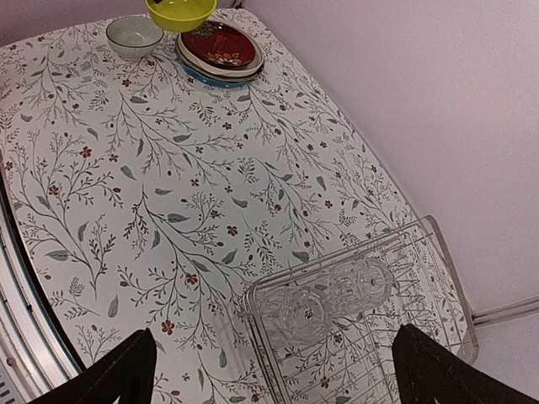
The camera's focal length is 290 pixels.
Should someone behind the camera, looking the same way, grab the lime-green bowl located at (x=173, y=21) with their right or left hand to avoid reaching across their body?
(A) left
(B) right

(A) left

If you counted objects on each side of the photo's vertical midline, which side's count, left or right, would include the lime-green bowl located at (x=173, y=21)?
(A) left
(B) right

(A) left

